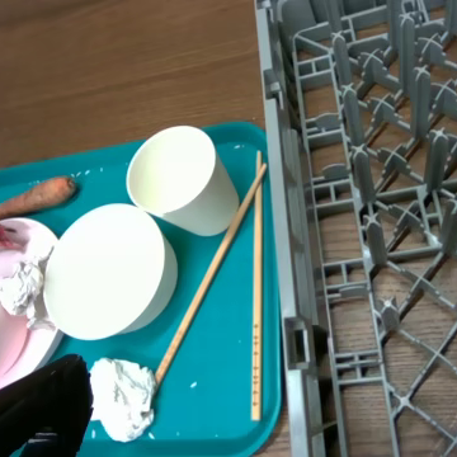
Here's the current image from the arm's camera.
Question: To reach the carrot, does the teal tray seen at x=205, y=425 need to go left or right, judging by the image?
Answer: Left.

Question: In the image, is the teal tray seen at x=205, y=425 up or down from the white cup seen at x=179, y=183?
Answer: Down.

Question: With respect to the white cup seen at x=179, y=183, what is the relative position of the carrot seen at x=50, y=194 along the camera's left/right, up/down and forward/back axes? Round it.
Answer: Left 16 centimetres, then down 0 centimetres, then forward 7 centimetres.

